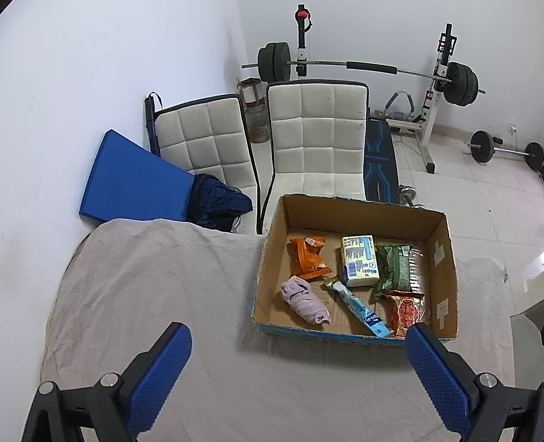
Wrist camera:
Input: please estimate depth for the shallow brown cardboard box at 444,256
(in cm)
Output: The estimated depth of the shallow brown cardboard box at 444,256 from the camera is 39.2 cm.
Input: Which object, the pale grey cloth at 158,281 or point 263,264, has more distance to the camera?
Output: Between the pale grey cloth at 158,281 and point 263,264, the greater distance from the camera belongs to the pale grey cloth at 158,281.
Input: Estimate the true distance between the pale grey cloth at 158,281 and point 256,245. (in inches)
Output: In the real scene, the pale grey cloth at 158,281 and point 256,245 are separated by 9.1 in, point to point.
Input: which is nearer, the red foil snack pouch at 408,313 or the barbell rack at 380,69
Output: Measured from the camera, the closer of the red foil snack pouch at 408,313 and the barbell rack at 380,69 is the red foil snack pouch.
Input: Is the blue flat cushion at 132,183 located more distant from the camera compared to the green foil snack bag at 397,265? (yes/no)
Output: Yes.
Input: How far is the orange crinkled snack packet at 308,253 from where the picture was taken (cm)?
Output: From the lens, the orange crinkled snack packet at 308,253 is about 48.2 cm away.
